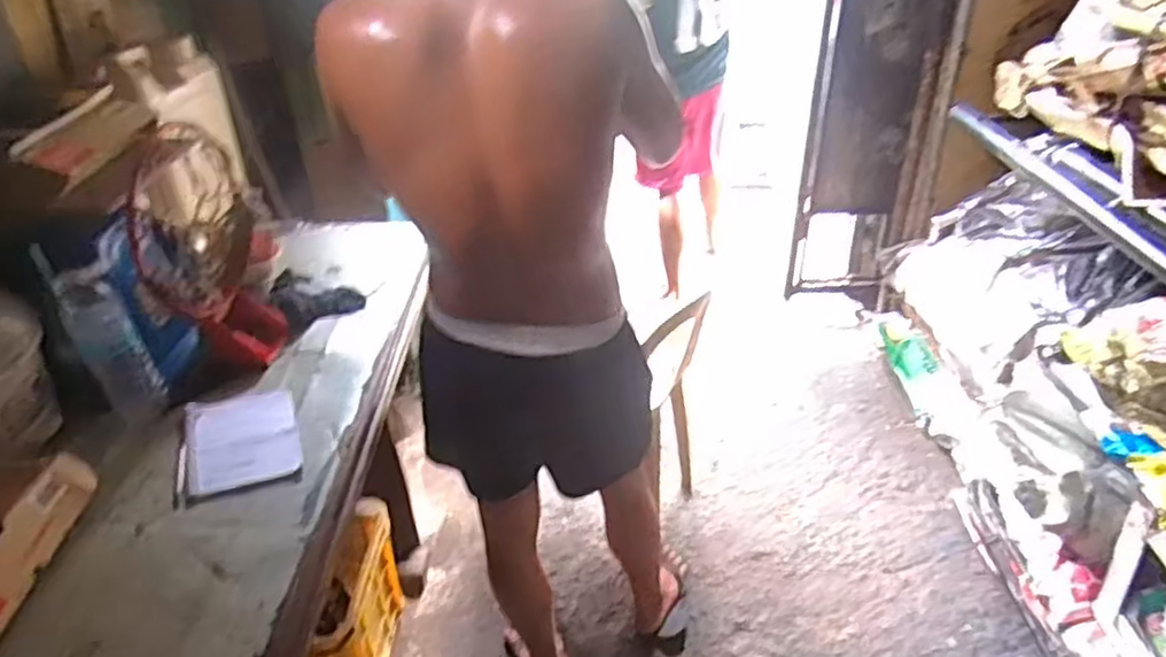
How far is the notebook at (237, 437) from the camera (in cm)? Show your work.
Edges: (186, 453), (298, 430)
Physical span ≈ 17.1 cm
Span in the image = √((298 - 186)² + (453 - 430)²) = 114 px
Focal length ≈ 790 px
Depth = focal length × physical span / span in the image = 790 × 17.1 / 114 = 118.5 cm
